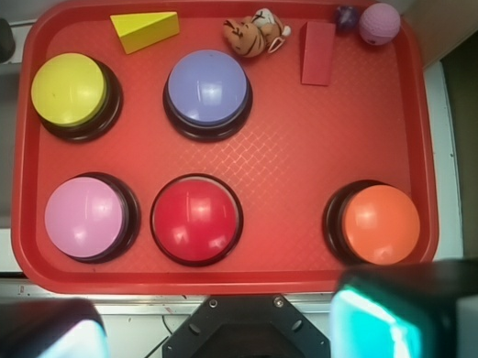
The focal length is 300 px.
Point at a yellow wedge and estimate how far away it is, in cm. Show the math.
Position in the image: (145, 29)
Edge pixels: (117, 36), (175, 12)
Size in the image = sqrt((175 - 117)**2 + (36 - 12)**2) = 63 px
Actual size ~ 6.0 cm
Depth = focal length * actual size / size in the image = 300 * 6.0 / 63 = 28.6 cm
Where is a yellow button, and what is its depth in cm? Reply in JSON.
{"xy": [73, 94], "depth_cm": 27.1}
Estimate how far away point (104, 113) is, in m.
0.283
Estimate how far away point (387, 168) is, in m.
0.300
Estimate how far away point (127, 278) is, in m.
0.280
